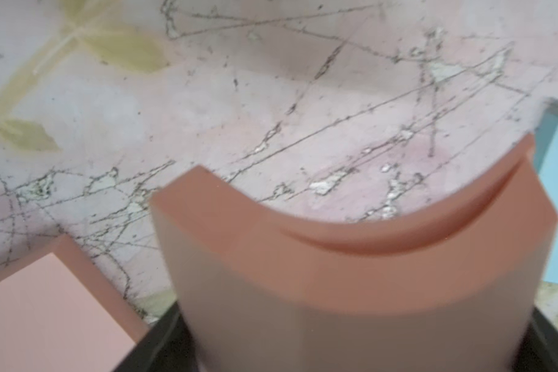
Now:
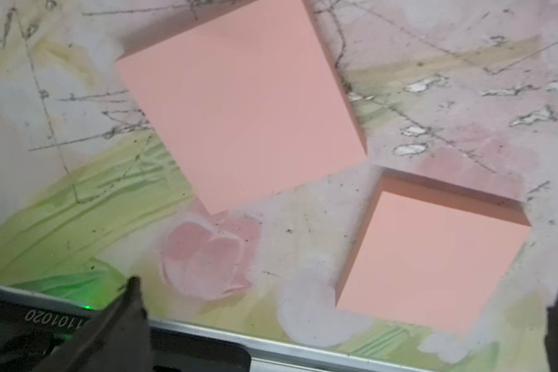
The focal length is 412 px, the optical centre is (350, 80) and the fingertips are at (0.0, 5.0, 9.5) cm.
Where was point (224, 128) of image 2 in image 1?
out of view
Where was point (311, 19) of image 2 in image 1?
[78, 270]
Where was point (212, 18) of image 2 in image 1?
out of view
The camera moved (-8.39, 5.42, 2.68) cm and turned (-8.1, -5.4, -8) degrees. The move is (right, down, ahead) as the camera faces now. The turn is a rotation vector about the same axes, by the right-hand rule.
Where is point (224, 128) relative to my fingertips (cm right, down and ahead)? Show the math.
Match in image 1: out of view, so can't triangulate
Depth by eye ≈ 16.9 cm
Right of the camera = (x - centre x) × depth / focal length = (224 - 350) × 16.9 / 412 = -5.2 cm
Down from the camera = (y - centre y) × depth / focal length = (128 - 80) × 16.9 / 412 = 2.0 cm
From the fingertips = (right, down, depth) - fingertips = (-5.2, 2.0, 16.9) - (0.0, 5.0, 9.5) = (-5.2, -3.0, 7.4) cm
Would the fingertips close on that exact spot? no
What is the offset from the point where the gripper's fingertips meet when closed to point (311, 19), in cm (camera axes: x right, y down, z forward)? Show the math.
Match in image 1: (78, 270)
Lens distortion: small
With the camera's turn undone = (78, 270) rotated by (8.1, 5.4, 8) degrees = (124, 163)
Disparity in x = 124 - 311 = -187 px
Pixels from centre = 124 - 350 = -226 px
Depth = (focal length × move right - pixels from centre × move ahead) / disparity = (412 × (-8.39) - (-226) × 2.68) / (-187) = (-3456.68 - (-605.68)) / (-187) = -2851 / (-187) = 15.2 cm
Right of the camera ≈ -1.4 cm
Down from the camera ≈ -2.1 cm
From the fingertips = (right, down, depth) - fingertips = (-1.4, -2.1, 15.2) - (0.0, 5.0, 9.5) = (-1.4, -7.1, 5.7) cm
Would the fingertips close on that exact spot? no
